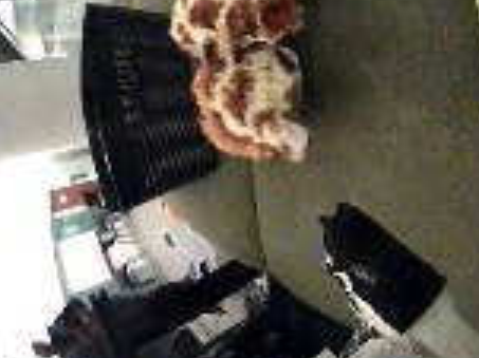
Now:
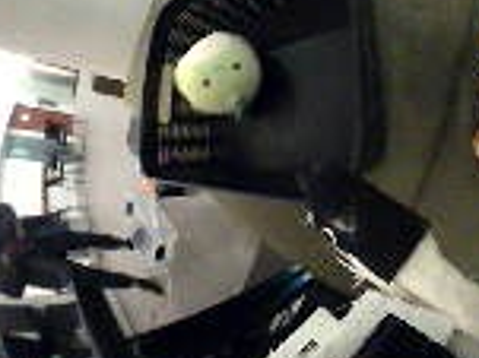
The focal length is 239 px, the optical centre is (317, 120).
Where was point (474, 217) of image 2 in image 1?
[286, 195]
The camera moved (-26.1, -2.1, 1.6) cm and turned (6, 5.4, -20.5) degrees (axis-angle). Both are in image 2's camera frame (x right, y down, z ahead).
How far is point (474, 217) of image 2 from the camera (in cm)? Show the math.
Same point in image 1: (286, 195)
Lens distortion: too large to triangulate
Estimated depth ~ 22.3 cm
